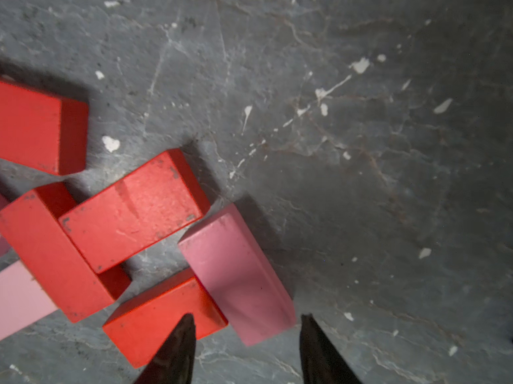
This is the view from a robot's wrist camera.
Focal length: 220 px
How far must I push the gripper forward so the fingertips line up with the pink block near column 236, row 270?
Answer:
About 12 millimeters along the axis.
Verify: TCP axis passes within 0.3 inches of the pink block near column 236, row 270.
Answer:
nope
